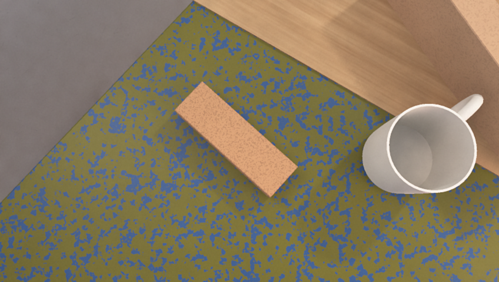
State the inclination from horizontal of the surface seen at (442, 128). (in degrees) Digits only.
89
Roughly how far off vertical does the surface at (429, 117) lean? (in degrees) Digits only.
0
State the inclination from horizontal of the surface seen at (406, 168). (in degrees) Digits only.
0
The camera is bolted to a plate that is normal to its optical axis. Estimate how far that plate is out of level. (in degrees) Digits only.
9
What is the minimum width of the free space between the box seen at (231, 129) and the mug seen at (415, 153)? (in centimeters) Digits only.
7
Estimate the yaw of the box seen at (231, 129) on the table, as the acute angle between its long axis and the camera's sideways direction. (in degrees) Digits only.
42
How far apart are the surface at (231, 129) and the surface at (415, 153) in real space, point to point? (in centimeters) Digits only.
18
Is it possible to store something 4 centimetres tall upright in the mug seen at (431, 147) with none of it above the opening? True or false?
true
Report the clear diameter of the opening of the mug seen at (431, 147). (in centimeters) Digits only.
7
